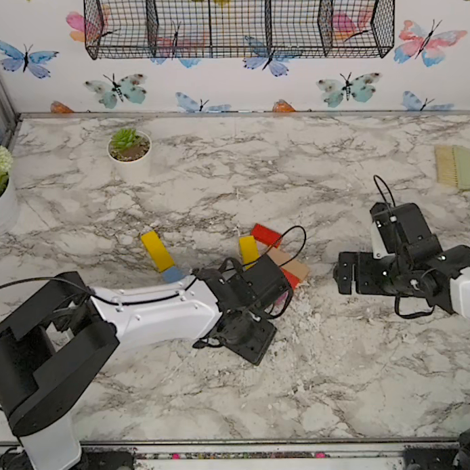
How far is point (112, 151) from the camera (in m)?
1.06
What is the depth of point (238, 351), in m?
0.79
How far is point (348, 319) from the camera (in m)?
0.92
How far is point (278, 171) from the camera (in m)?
1.13
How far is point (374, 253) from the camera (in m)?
0.81
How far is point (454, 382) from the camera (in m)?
0.85
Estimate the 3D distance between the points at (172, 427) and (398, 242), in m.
0.46
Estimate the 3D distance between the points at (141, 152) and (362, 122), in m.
0.53
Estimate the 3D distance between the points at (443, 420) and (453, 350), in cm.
11.9
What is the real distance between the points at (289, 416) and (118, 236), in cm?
45.9
